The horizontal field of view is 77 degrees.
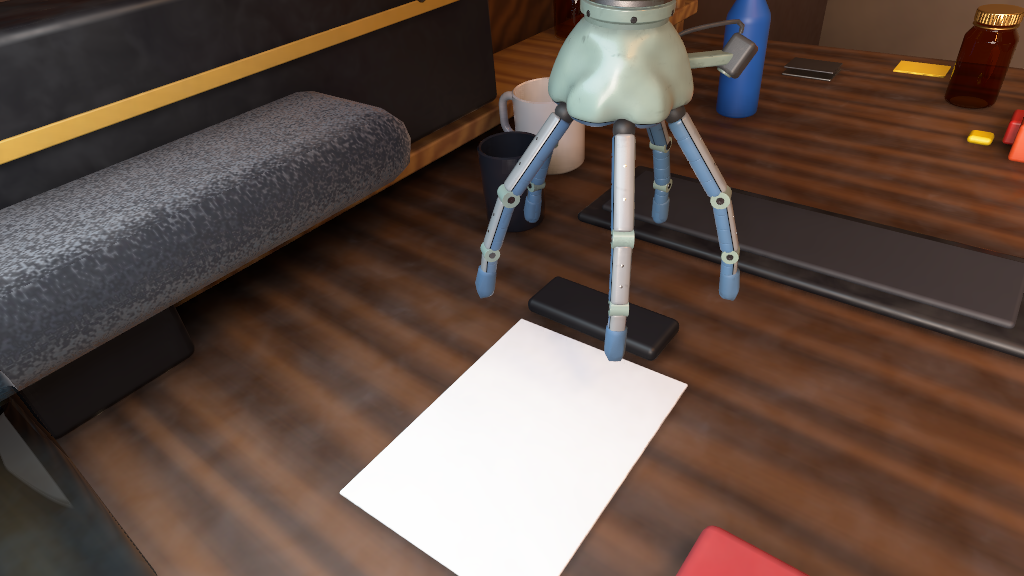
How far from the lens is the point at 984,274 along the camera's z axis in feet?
1.83

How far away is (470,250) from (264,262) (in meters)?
0.23

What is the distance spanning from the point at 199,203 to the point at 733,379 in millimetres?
420

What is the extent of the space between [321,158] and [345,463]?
0.24 m

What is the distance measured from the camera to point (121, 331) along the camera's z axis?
0.44 metres

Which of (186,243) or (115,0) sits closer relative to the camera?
(186,243)

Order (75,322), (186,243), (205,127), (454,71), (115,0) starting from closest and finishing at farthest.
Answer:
1. (75,322)
2. (186,243)
3. (115,0)
4. (205,127)
5. (454,71)

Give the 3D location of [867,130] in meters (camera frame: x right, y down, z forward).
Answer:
(0.465, -0.206, 0.840)

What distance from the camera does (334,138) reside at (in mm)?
531

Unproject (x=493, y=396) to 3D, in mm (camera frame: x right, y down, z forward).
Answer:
(-15, 85, 506)

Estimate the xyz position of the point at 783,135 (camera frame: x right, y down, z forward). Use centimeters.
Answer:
(35.8, -20.1, 84.8)

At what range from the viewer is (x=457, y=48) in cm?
77.2

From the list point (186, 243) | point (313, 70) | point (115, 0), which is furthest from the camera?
point (313, 70)

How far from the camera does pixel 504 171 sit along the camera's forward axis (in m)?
0.66

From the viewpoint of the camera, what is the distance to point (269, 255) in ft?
2.32

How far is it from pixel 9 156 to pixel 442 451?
37.1 centimetres

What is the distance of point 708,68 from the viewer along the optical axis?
3.531ft

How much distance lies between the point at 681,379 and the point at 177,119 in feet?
1.54

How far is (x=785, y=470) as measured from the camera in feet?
1.42

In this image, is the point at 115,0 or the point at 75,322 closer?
the point at 75,322

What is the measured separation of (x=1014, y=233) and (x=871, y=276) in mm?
192

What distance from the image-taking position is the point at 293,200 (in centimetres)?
49.9

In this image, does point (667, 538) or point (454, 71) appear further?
point (454, 71)
